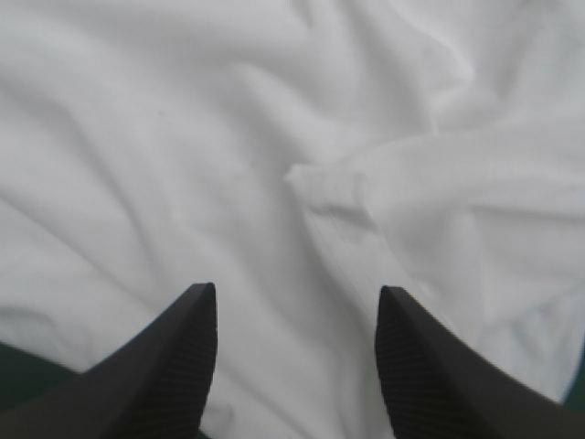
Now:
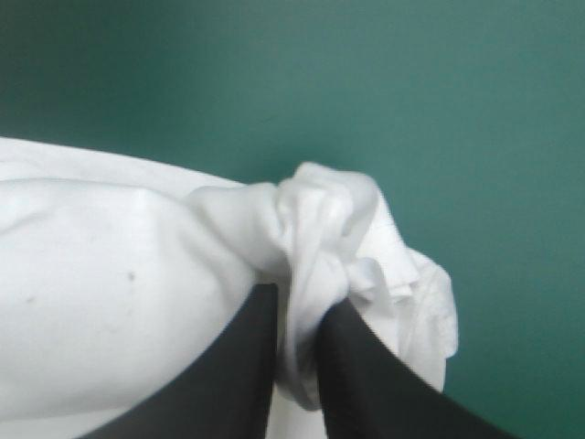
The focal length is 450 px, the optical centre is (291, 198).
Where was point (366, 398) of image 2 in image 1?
on the gripper
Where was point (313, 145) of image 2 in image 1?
out of view
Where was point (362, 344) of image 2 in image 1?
on the gripper
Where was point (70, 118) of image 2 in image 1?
out of view
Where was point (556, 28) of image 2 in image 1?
out of view
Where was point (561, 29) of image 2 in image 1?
out of view
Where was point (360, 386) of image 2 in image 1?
on the gripper
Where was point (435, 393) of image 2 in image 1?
on the gripper
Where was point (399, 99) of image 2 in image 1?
out of view
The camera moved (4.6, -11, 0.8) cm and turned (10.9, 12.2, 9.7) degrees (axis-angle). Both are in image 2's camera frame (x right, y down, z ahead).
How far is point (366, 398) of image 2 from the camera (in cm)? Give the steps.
In image 1: it moves with the camera, so can't triangulate
Depth by eye ~ 7.0 cm
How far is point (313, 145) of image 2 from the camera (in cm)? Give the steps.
In image 1: out of view, so can't triangulate
Depth by eye ~ 16.8 cm
